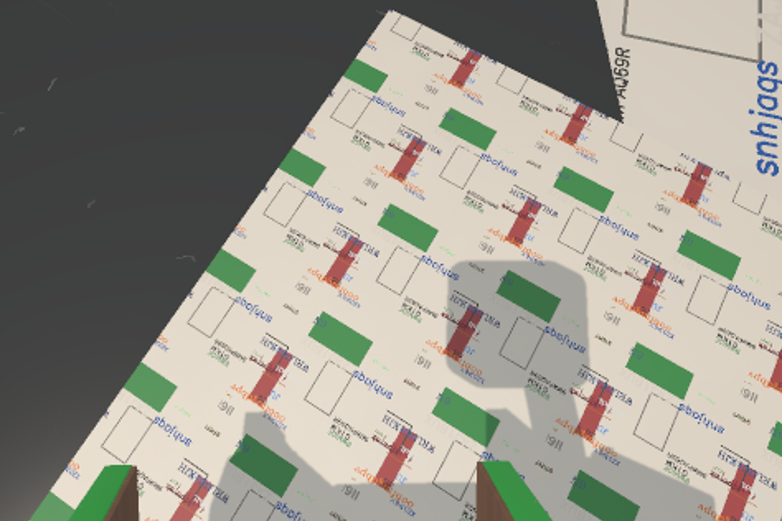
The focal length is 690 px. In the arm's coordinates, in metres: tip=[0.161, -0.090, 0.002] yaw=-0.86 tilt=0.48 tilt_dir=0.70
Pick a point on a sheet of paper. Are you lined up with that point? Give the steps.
Sheet of paper: at (469, 338)
Where the gripper would land: (305, 497)
Gap right in the image ≈ 0.059 m
Gap up in the image ≈ 0.052 m
Image right, in the arm's axes = (cos(yaw), sin(yaw)) = (cos(-0.86), sin(-0.86)) = (0.652, -0.758)
Image up, in the arm's axes = (-sin(yaw), cos(yaw)) = (0.758, 0.652)
Move = gap right × image right + gap up × image up = 0.059 × (0.652, -0.758) + 0.052 × (0.758, 0.652) = (0.078, -0.011) m
Target = tip + move = (0.161, -0.090) + (0.078, -0.011) = (0.239, -0.101) m
Length of the move = √(0.078² + (-0.011)²) = 0.079 m
Lined up (within 0.02 m)? 0.079 ≥ 0.02, so no
